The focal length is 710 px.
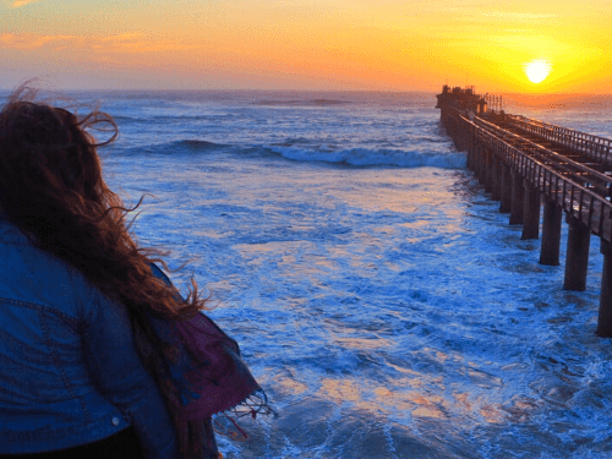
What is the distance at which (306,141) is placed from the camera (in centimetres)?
6616

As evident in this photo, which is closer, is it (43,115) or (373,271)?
(43,115)

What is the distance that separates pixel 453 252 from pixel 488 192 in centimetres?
1324

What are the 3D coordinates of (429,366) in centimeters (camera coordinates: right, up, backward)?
(199, -222, -1142)

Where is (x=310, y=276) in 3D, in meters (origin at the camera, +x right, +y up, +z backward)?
(0.11, -1.13, -17.28)

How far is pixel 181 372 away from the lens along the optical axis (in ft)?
6.45

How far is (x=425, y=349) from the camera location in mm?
12186

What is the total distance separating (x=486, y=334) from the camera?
42.4ft

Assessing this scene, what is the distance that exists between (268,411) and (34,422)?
70 cm

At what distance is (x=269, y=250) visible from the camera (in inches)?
798

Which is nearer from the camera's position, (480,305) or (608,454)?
(608,454)

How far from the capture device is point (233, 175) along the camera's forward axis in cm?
4276

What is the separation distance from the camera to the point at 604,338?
12.6 meters

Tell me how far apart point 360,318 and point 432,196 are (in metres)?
19.7

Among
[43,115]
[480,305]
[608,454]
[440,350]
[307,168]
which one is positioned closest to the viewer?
[43,115]

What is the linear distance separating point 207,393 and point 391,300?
43.9 feet

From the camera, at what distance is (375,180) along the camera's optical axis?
41.2 m

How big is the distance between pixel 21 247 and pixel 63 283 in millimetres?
136

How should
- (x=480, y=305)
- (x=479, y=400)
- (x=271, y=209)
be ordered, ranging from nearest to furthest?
(x=479, y=400) < (x=480, y=305) < (x=271, y=209)

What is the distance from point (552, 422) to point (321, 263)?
387 inches

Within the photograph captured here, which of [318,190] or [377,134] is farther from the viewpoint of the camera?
[377,134]

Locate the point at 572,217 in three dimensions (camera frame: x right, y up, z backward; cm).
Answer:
(556, 25, -1453)

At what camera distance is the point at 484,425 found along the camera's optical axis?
30.6ft
